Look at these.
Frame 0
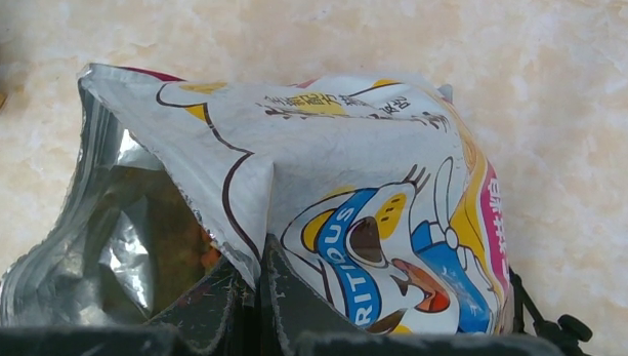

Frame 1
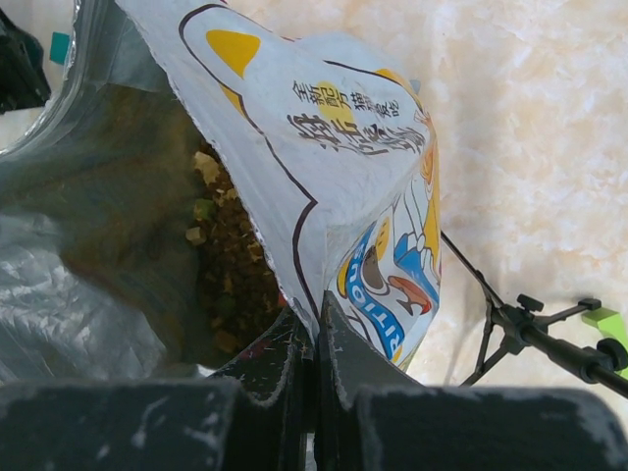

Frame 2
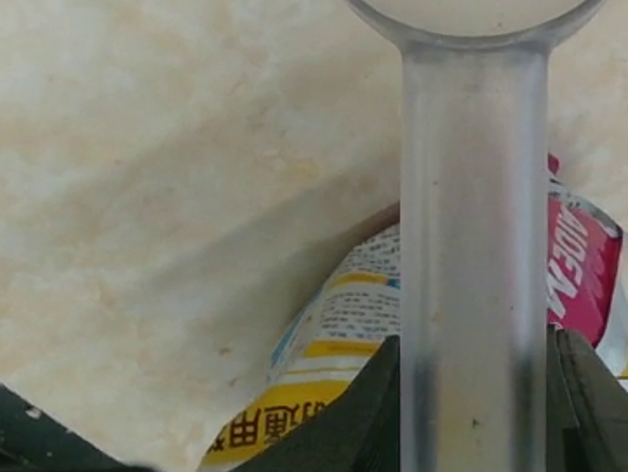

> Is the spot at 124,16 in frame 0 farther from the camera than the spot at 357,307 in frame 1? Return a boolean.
True
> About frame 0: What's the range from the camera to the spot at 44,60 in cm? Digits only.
41
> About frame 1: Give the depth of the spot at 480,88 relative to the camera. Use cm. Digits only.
41
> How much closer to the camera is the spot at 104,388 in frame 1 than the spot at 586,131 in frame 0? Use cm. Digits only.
40
